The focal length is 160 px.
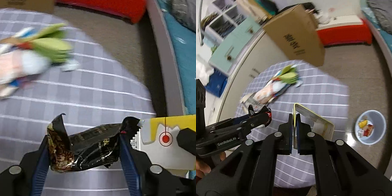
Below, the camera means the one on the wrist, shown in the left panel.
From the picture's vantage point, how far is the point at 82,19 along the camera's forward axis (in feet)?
4.23

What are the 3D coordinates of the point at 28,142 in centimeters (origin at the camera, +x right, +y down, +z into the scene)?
(-10.2, 6.7, 21.7)

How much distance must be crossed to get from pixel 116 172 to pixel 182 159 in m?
0.11

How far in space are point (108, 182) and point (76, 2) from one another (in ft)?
4.49

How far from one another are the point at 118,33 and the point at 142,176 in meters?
1.41

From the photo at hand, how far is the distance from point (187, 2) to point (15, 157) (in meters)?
1.24

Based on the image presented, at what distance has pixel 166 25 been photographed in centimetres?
95.8

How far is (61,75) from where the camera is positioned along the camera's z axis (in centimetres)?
27.1

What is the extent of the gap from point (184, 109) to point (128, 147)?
2.488 feet

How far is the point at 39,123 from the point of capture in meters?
0.23

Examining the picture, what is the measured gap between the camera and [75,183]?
21.5 centimetres

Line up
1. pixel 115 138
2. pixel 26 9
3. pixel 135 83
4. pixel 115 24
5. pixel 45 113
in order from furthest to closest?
1. pixel 115 24
2. pixel 26 9
3. pixel 135 83
4. pixel 45 113
5. pixel 115 138

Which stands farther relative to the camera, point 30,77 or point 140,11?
point 140,11

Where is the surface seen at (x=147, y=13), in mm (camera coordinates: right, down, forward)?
(560, -919, 1540)

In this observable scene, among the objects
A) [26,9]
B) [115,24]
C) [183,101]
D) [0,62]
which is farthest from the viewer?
[115,24]

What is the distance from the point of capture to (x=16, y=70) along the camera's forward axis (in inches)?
7.95

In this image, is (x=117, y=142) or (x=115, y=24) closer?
(x=117, y=142)

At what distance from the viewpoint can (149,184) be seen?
70 millimetres

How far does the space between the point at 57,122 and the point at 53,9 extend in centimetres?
127.3

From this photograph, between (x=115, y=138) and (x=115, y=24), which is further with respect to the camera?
(x=115, y=24)

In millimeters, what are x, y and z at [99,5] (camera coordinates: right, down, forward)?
(31, -791, 1238)

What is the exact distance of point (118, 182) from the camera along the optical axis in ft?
0.76

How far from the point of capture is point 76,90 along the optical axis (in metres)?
0.27
